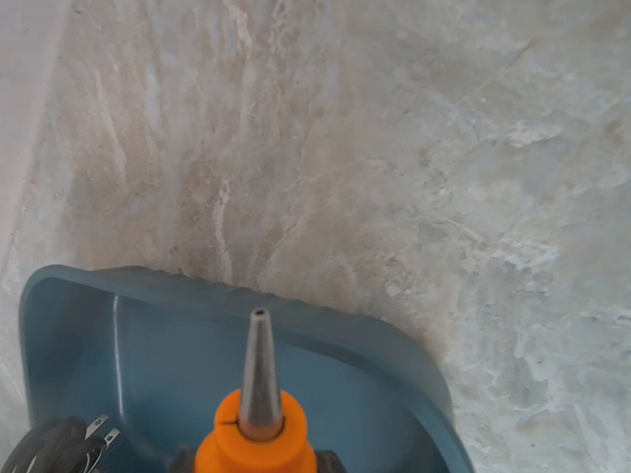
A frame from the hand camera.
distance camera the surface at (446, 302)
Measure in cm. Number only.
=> 16.9
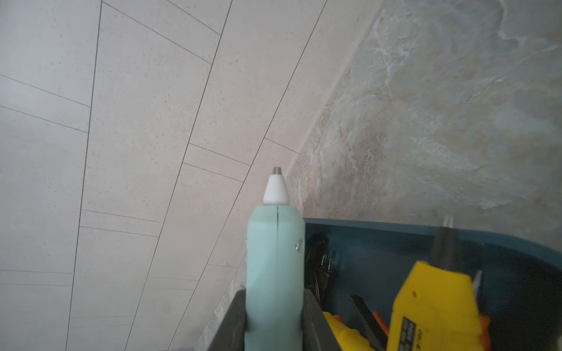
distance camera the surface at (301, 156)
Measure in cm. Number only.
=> 38.5
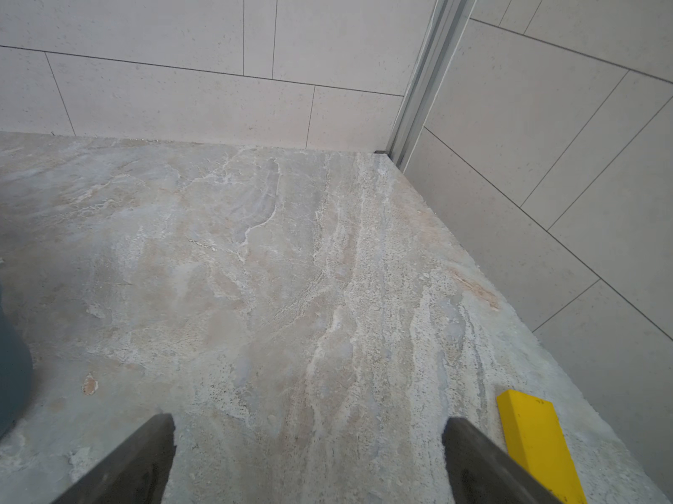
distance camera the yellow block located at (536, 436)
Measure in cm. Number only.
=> 18.5
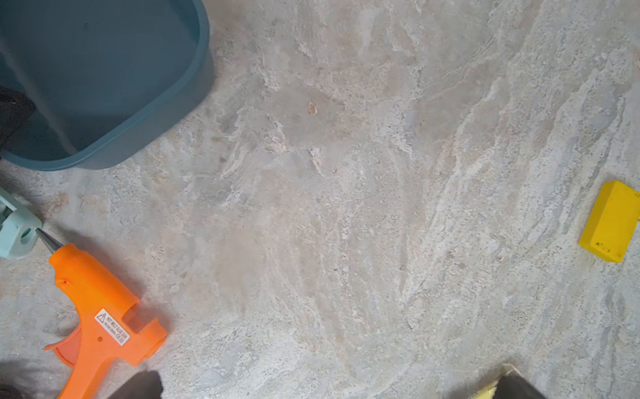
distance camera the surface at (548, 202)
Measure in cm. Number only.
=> 31.4
